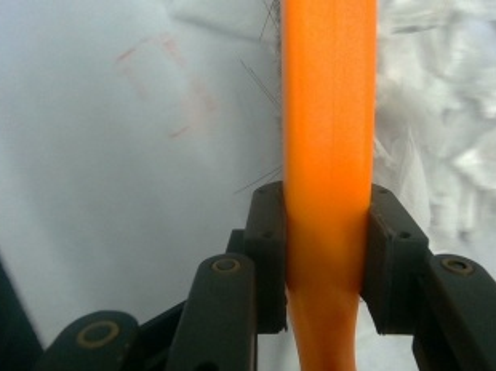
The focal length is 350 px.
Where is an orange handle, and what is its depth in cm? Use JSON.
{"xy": [328, 26], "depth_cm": 8.0}
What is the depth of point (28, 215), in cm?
15.5
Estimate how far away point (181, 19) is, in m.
0.156
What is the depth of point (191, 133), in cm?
15.8
